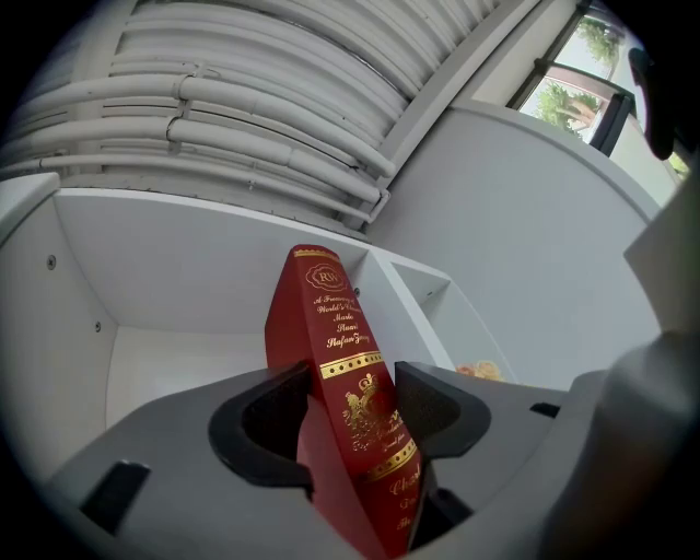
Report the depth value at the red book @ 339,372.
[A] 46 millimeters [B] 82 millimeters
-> B
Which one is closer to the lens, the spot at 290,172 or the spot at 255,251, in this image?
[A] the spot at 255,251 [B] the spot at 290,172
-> A
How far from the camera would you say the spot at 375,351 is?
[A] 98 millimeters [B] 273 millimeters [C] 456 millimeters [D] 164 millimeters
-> A
